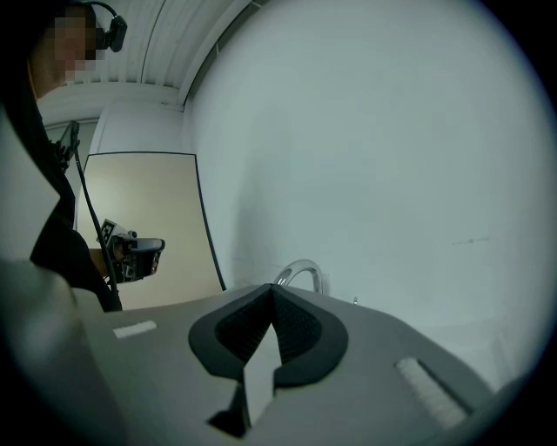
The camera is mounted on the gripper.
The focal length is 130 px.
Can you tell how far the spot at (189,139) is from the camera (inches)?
43.3 inches.

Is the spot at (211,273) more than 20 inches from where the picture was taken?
Yes.

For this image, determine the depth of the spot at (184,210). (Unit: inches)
32.7 inches.

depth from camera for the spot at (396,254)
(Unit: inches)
8.5 inches.

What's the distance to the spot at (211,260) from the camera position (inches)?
34.1 inches.

